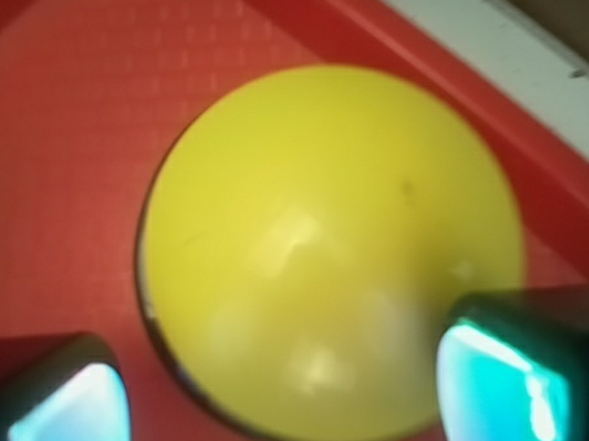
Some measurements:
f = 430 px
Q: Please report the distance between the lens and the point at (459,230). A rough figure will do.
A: 8 cm
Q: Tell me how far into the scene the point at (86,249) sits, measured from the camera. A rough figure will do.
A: 11 cm
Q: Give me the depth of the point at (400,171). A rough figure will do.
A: 8 cm
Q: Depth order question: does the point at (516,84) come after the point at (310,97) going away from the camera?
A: Yep
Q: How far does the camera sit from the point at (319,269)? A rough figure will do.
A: 7 cm
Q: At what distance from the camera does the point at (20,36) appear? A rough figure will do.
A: 12 cm
